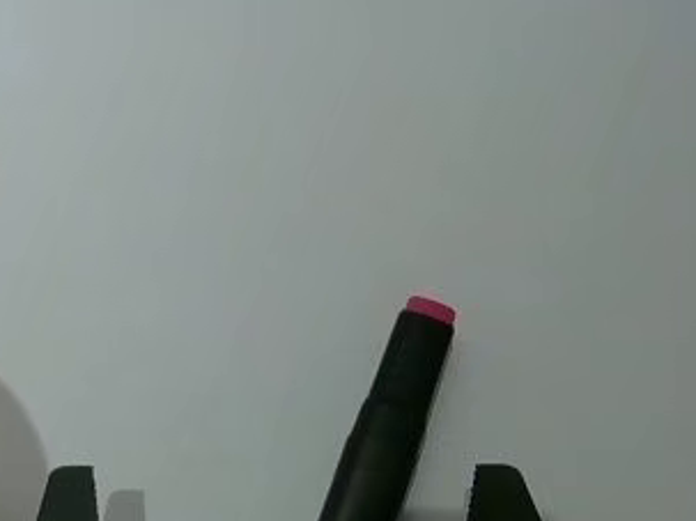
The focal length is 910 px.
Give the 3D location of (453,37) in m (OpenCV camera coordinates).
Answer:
(0.030, -0.065, 0.274)

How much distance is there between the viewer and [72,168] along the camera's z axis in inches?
9.47

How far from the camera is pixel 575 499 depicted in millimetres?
208

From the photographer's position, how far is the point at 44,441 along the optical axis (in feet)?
0.661

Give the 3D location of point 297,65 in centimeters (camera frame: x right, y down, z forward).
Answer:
(-1.5, -5.6, 26.5)

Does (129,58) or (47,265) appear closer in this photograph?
(47,265)

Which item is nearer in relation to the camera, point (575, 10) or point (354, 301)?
point (354, 301)

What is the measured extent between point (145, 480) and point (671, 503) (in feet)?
0.388

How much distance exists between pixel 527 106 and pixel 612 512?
0.115 m

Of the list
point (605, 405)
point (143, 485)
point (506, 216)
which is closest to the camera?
point (143, 485)

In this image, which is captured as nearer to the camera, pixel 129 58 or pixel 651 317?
pixel 651 317

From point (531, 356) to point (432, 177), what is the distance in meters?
0.056

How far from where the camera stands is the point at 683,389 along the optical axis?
22.4 cm

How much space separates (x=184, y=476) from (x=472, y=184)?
0.109 meters

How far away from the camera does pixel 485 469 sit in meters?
0.171

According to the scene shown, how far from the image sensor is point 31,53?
0.852 feet

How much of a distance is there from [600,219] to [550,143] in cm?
2.6

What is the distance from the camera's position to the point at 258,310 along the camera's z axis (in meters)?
0.224

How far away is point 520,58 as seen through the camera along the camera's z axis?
0.273m

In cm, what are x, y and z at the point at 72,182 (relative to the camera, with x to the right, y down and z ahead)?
(-7.5, -2.1, 23.8)

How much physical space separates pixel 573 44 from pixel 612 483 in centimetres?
13.1

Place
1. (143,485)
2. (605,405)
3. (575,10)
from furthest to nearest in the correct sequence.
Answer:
1. (575,10)
2. (605,405)
3. (143,485)

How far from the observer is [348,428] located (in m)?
0.211
